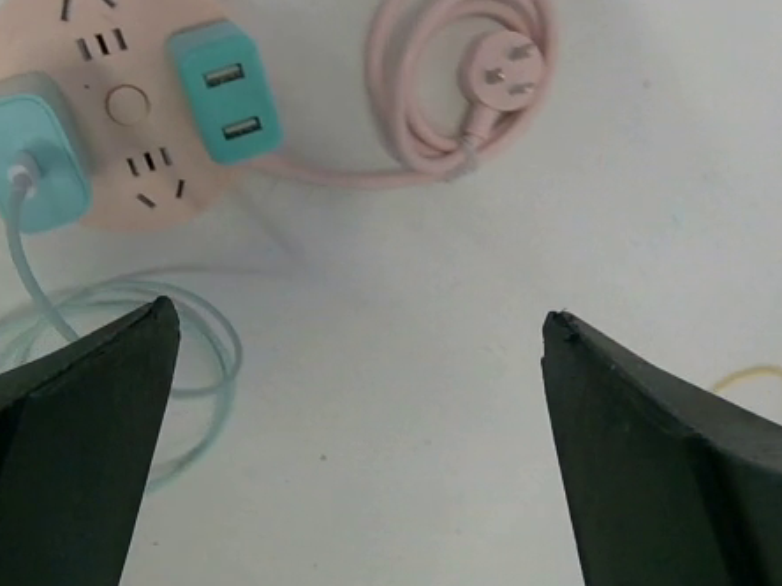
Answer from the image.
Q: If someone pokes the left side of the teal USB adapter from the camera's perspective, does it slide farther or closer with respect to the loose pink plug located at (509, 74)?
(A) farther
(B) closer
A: (B)
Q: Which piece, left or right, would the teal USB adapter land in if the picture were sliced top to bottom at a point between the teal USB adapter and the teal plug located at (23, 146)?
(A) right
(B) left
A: (A)
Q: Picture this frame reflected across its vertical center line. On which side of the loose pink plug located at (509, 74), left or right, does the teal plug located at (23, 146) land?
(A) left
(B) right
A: (B)
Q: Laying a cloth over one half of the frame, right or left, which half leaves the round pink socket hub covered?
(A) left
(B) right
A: (A)
